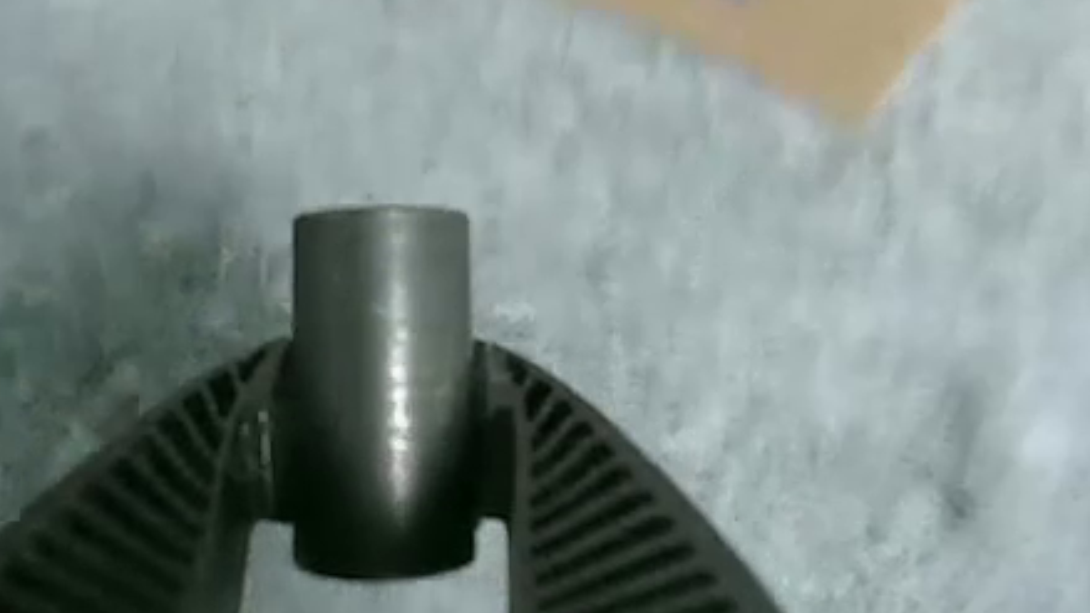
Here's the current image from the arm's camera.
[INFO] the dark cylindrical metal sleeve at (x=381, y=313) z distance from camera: 111 millimeters
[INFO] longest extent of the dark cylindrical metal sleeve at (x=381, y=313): 36 millimeters
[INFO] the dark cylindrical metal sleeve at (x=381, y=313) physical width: 19 millimeters
